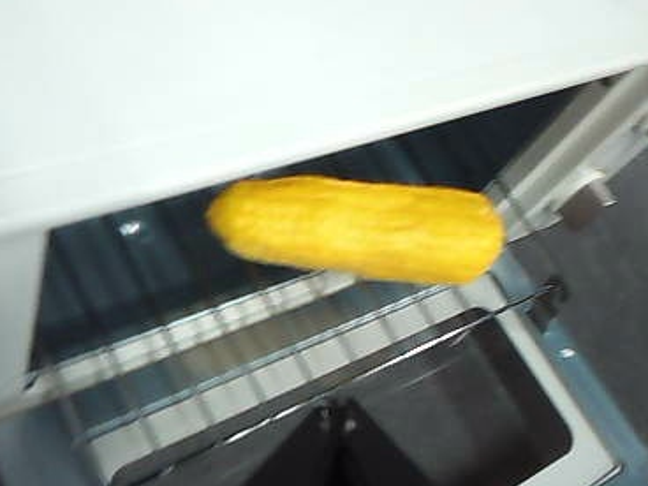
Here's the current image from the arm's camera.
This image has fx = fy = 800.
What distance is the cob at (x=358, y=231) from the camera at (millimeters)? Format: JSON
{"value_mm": 299}
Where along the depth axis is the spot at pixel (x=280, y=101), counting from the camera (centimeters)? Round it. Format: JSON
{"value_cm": 23}
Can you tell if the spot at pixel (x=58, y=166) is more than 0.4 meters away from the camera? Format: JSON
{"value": false}
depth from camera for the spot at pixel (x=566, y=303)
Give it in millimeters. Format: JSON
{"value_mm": 499}
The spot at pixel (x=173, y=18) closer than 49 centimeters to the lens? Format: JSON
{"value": true}
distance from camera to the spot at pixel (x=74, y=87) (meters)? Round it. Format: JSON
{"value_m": 0.21}
